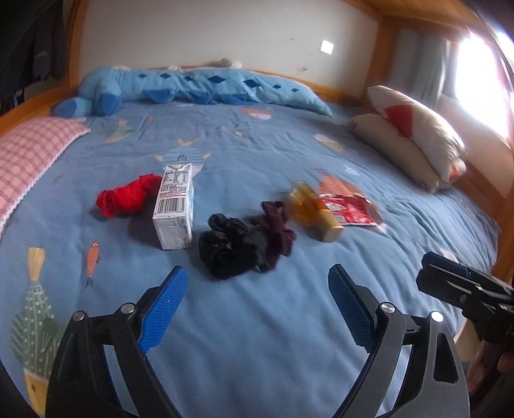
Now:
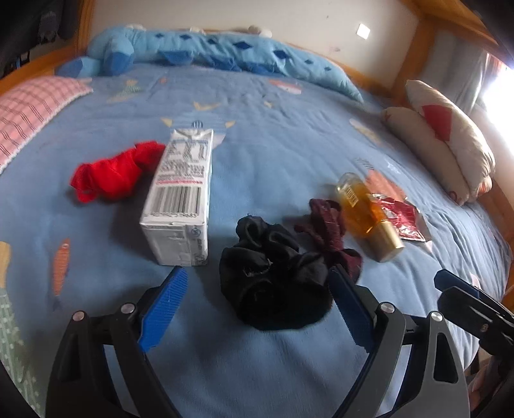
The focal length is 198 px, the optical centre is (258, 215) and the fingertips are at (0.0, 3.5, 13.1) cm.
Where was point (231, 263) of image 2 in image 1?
[204, 240]
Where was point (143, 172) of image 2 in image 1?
[147, 194]
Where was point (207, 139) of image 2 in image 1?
[187, 169]
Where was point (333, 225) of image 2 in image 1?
[277, 216]
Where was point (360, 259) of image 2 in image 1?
[294, 235]
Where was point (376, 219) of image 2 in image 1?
[316, 210]
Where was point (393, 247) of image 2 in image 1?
[330, 228]
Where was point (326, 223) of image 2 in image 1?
[271, 215]
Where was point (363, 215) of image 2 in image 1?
[308, 209]
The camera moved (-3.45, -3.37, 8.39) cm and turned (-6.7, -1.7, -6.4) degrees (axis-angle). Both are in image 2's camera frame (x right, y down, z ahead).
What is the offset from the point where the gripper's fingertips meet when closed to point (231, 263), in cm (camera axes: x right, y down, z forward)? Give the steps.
Same point in image 1: (204, 240)
Lens distortion: small
Corrected for the turn = (204, 240) rotated by (6.7, 1.7, 6.4) degrees = (209, 211)
Parallax in y = 211 − 263 = -52 px
Pixels from centre = 211 − 215 = -4 px
Depth = (focal length × move down − pixels from centre × move ahead) ÷ parallax = (198 × (-3.37) − (-4) × 8.39) ÷ (-52) = (-667.26 − (-33.56)) ÷ (-52) = -633.7 ÷ (-52) = 12.2 cm
Right of the camera = (x − centre x) × depth ÷ focal length = (231 − 258) × 12.2 ÷ 198 = -1.7 cm
Down from the camera = (y − centre y) × depth ÷ focal length = (263 − 215) × 12.2 ÷ 198 = 3.0 cm
From the fingertips = (right, down, depth) − fingertips = (-1.7, 3.0, 12.2) − (0.0, 3.5, 13.1) = (-1.7, -0.5, -0.9) cm
Between the fingers? yes
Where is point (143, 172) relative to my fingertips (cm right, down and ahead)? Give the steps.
Same point in image 1: (147, 194)
Lens distortion: too large to triangulate
Depth ≈ 15.4 cm
Right of the camera ≈ -10.4 cm
Down from the camera ≈ -3.9 cm
From the fingertips = (right, down, depth) − fingertips = (-10.4, -3.9, 15.4) − (0.0, 3.5, 13.1) = (-10.4, -7.4, 2.3) cm
Between the fingers? no
